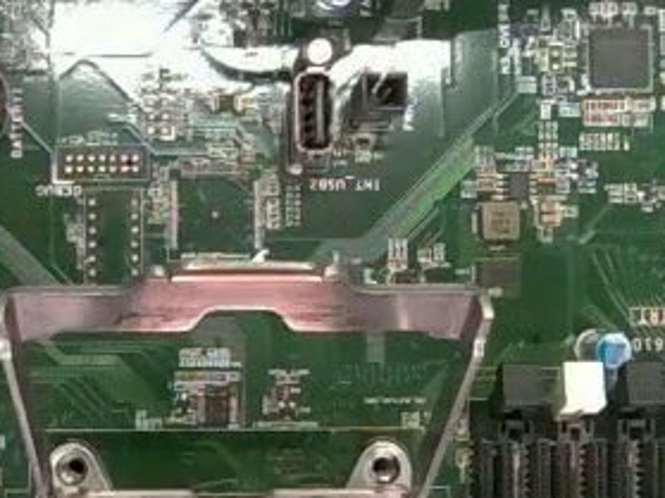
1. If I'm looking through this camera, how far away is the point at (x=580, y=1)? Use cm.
Roughly 18.7cm from the viewpoint.
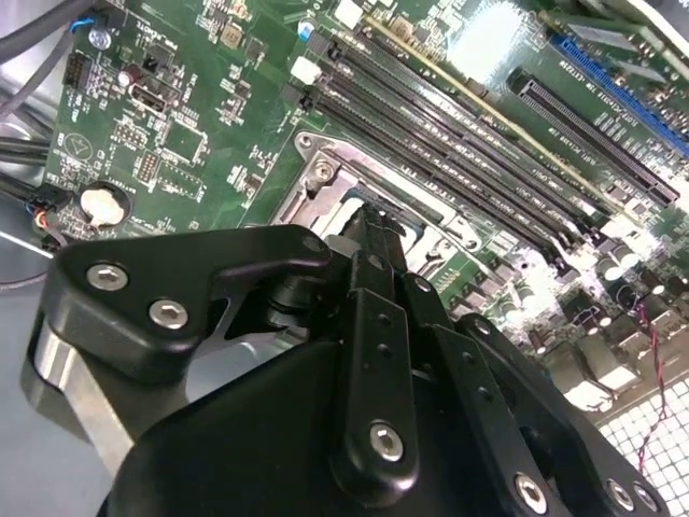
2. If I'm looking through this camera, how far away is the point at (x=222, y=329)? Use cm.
Roughly 9.4cm from the viewpoint.
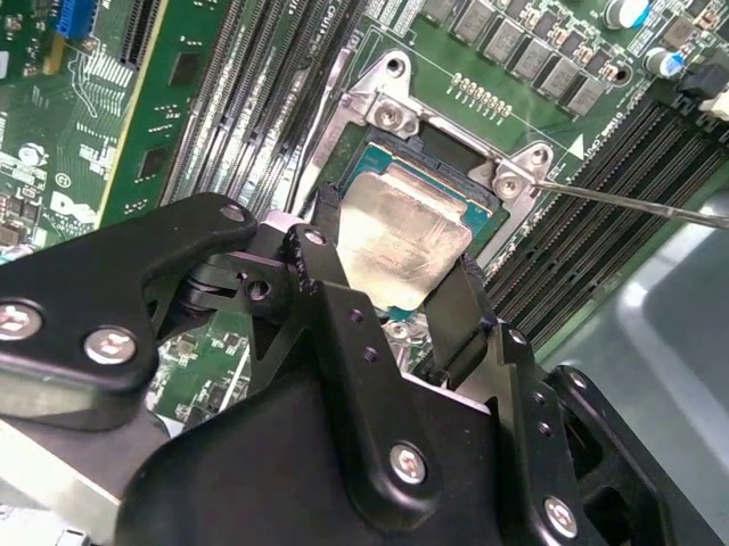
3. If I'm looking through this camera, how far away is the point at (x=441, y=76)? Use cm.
Roughly 13.7cm from the viewpoint.
